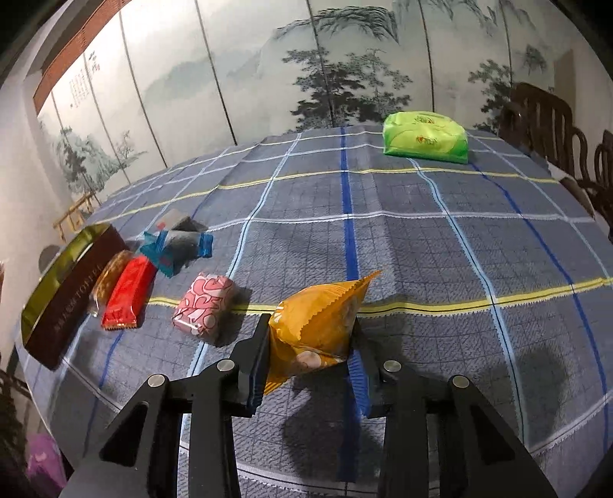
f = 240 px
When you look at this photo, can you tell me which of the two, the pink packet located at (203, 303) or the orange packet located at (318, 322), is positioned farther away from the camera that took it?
The pink packet.

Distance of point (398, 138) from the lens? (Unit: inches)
11.8 inches.

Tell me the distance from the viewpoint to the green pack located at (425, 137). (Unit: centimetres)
28.1 centimetres.

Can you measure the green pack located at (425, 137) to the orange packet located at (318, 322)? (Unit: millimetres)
327 millimetres.

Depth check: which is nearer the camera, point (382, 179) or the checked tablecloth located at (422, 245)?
The checked tablecloth located at (422, 245).

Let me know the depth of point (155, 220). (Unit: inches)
13.1 inches.

